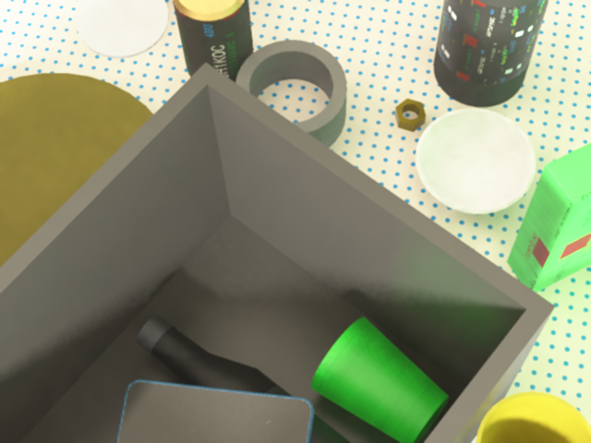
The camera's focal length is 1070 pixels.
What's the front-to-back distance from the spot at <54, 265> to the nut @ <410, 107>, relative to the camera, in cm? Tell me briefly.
26.0cm behind.
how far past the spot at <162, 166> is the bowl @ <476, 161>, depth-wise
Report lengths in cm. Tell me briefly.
Around 19.2cm deeper.
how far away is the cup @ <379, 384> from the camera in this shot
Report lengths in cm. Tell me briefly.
It's 82.5cm away.
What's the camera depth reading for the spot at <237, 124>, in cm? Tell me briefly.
Its depth is about 78.5cm.
